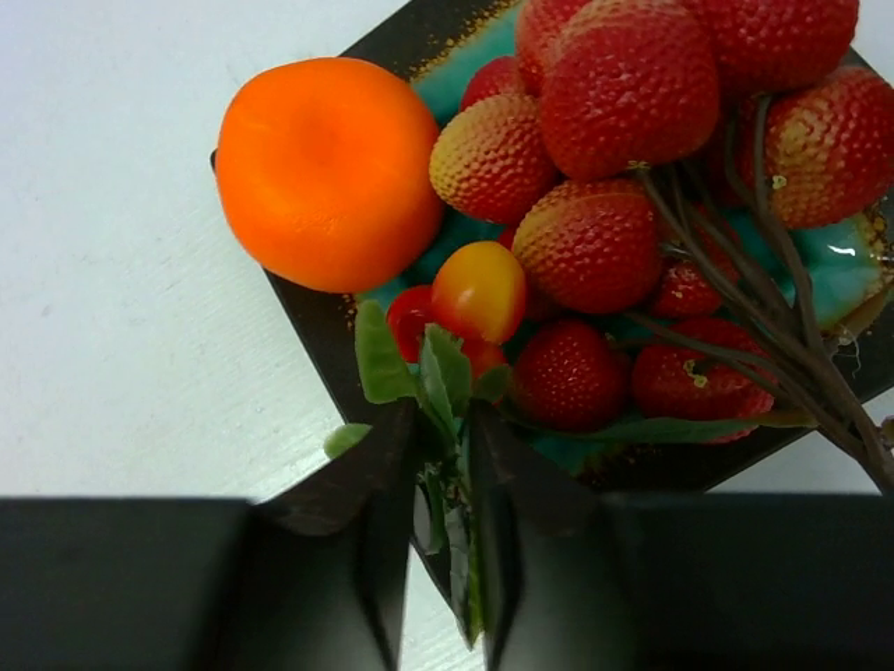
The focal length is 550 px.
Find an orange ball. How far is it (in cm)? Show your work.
Location: (328, 168)
Opposite edges: (321, 58), (334, 292)
Size in pixels = sqrt((334 - 321)^2 + (292 - 58)^2) = 234 px
Actual size: about 7.0 cm
Depth = focal length * actual size / size in pixels = 550 * 7.0 / 234 = 16.5 cm
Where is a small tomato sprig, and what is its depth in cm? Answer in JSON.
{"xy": [478, 292], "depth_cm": 14.0}
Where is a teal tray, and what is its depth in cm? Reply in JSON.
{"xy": [319, 334], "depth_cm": 20.2}
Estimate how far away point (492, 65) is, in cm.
17.6
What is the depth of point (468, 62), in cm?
20.5
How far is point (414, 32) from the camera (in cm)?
20.7
